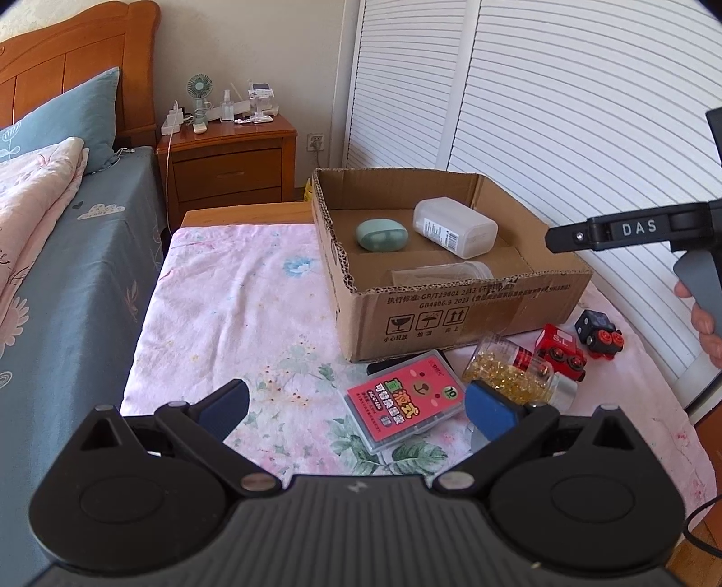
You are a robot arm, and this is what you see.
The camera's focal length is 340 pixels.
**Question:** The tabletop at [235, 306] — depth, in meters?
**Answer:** Approx. 0.307 m

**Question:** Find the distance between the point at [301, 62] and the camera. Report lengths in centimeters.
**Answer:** Approx. 116.9 cm

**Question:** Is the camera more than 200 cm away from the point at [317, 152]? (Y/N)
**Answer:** N

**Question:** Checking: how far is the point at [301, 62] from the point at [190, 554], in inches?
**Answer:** Approx. 62.2 in

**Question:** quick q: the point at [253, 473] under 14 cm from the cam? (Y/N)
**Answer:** Y

